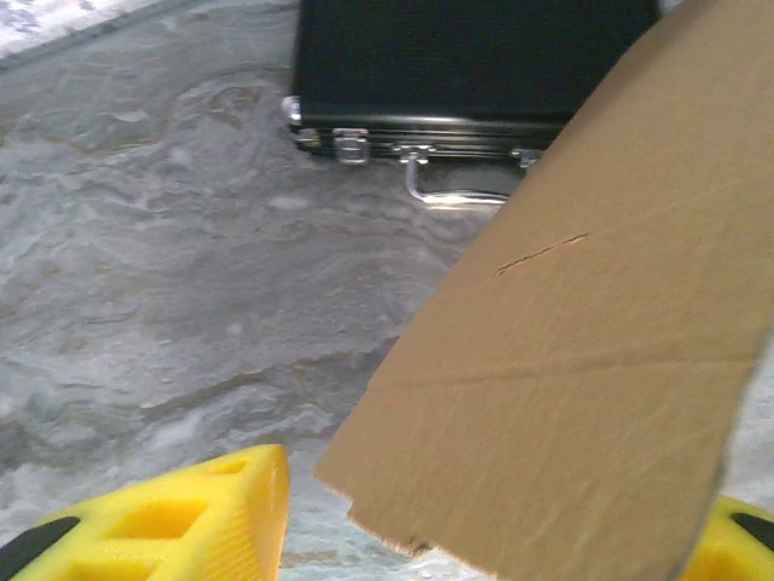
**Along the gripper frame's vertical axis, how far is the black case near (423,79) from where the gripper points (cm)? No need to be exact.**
6 up

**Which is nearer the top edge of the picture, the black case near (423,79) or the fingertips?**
the black case near (423,79)

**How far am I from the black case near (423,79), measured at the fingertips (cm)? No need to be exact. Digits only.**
33

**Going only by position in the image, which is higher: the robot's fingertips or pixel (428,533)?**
the robot's fingertips

